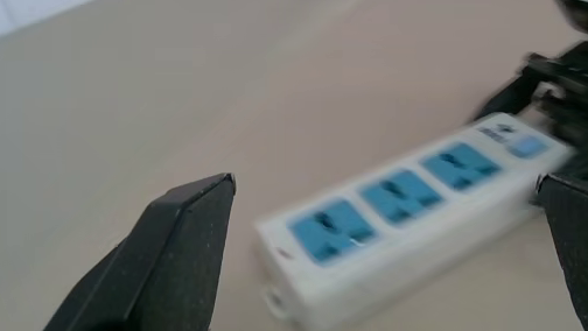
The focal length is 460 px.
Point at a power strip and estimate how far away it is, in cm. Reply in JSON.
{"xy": [356, 246], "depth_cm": 22.6}
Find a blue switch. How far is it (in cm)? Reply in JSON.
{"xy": [460, 166], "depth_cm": 27.1}
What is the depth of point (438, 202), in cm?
24.6
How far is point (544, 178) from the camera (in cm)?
10.2
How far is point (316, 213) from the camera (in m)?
0.247
